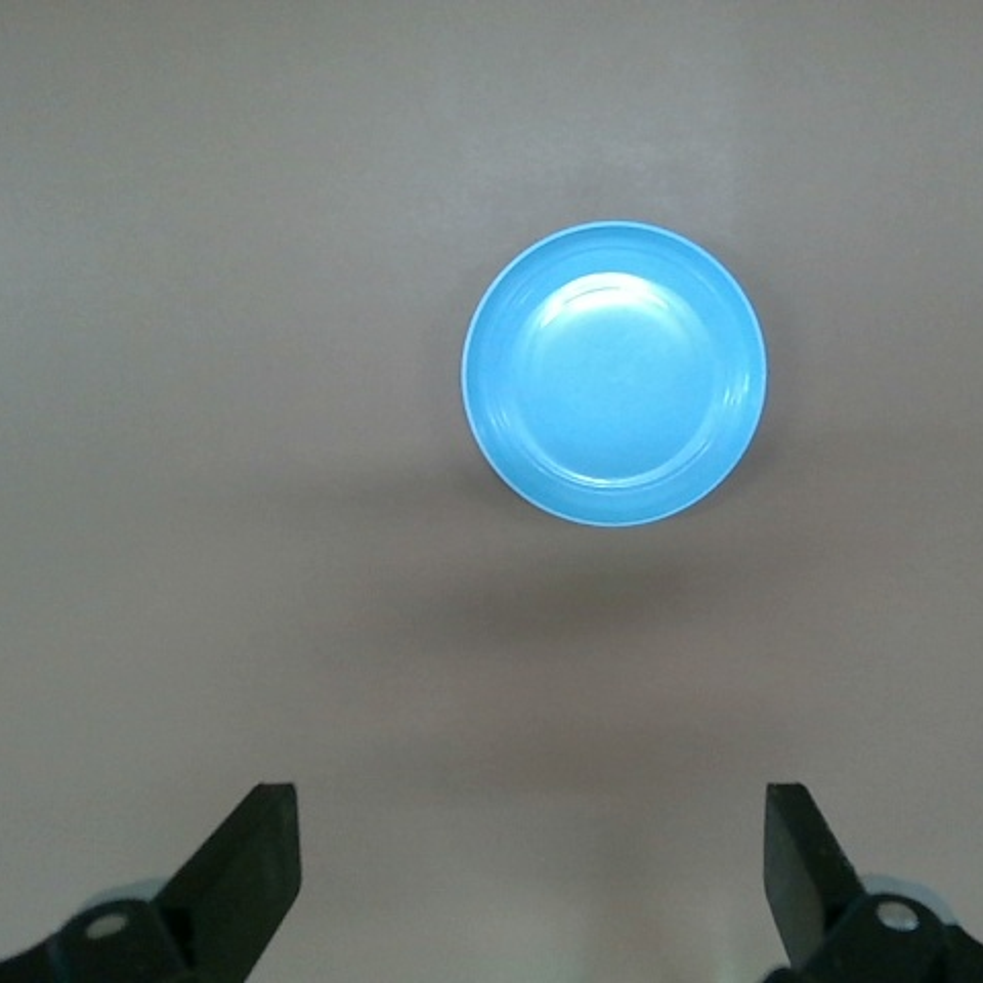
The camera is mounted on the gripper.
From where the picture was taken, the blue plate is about 21 in away.
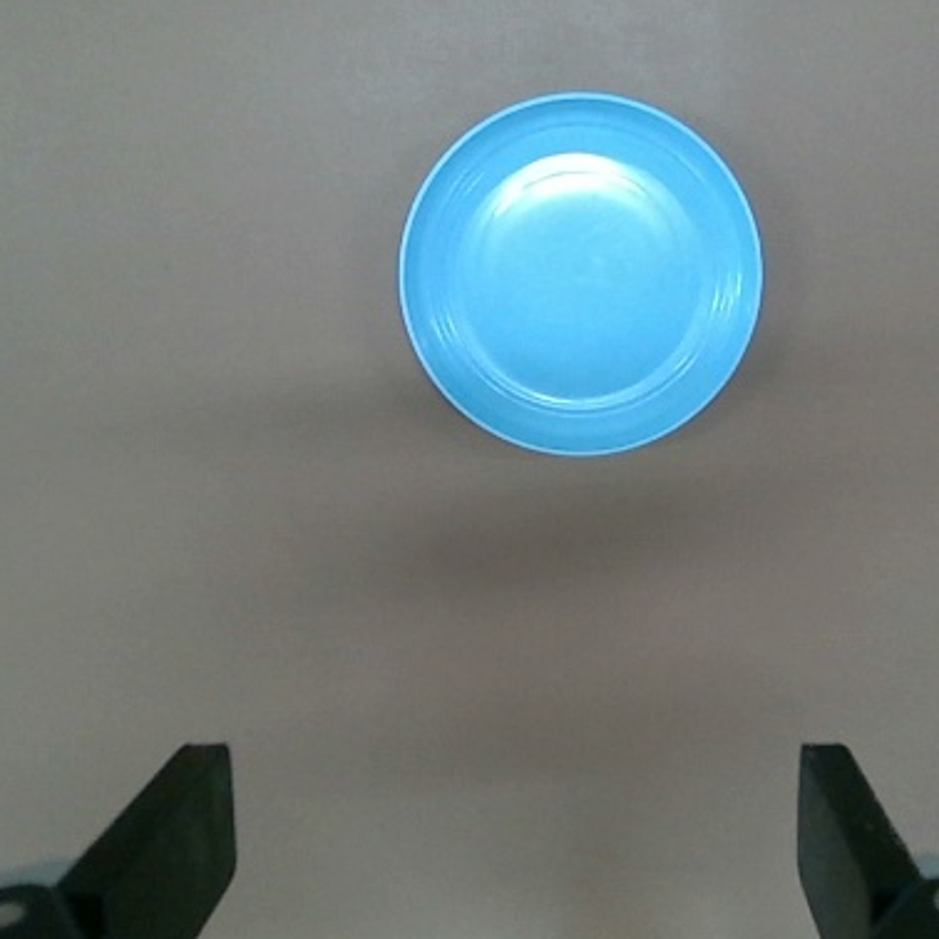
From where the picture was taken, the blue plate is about 21 in away.
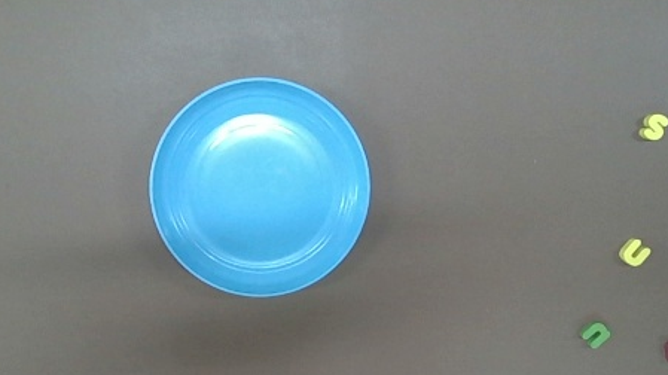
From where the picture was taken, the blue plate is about 21 in away.
